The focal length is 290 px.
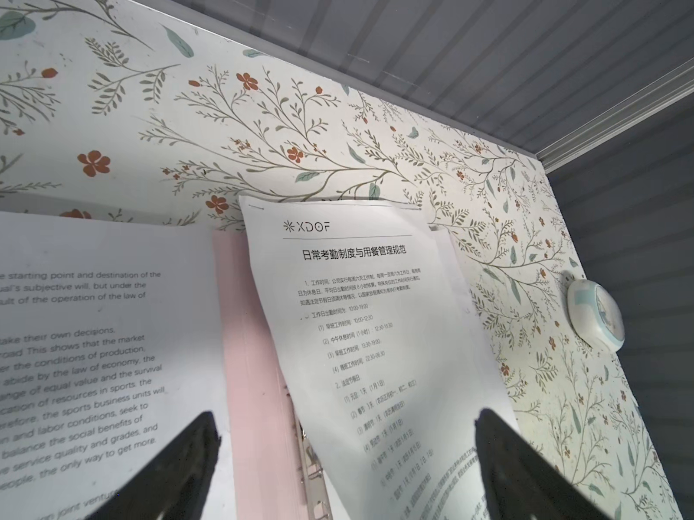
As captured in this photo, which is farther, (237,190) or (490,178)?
(490,178)

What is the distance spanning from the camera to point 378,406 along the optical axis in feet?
0.744

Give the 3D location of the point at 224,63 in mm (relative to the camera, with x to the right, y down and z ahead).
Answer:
(-110, -166, 264)

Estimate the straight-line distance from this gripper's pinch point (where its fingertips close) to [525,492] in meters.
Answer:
0.050

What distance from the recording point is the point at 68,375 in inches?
5.78

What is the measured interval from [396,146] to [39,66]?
1.024 ft

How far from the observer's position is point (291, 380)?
200 mm

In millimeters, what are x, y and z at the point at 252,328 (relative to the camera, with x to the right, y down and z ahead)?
(-65, 44, 201)

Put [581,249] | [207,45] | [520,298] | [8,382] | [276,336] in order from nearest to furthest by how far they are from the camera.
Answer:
[8,382], [276,336], [207,45], [520,298], [581,249]

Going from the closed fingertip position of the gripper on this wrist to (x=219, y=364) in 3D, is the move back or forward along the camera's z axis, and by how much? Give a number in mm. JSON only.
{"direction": "forward", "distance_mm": 90}

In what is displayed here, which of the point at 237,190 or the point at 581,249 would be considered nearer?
the point at 237,190

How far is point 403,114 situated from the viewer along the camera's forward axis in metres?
0.393

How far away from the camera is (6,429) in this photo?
0.431 ft

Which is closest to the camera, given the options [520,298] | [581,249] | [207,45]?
[207,45]

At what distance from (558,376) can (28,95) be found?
0.576m

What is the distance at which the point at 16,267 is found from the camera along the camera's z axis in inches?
5.93

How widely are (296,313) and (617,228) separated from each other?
676 mm

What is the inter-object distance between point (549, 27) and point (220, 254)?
18.86 inches

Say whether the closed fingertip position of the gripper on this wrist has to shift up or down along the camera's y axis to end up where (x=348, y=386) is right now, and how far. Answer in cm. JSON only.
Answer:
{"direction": "down", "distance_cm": 3.8}

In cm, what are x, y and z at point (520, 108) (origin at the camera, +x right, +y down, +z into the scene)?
(30.4, -24.8, 51.2)

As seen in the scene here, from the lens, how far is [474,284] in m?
0.359

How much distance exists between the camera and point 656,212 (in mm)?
526

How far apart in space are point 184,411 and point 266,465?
0.059 m

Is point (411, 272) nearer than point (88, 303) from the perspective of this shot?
No

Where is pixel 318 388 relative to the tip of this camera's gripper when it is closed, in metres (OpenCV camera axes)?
(-0.019, 0.034, 0.113)

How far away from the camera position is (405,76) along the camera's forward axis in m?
0.411

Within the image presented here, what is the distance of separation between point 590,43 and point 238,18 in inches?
18.55
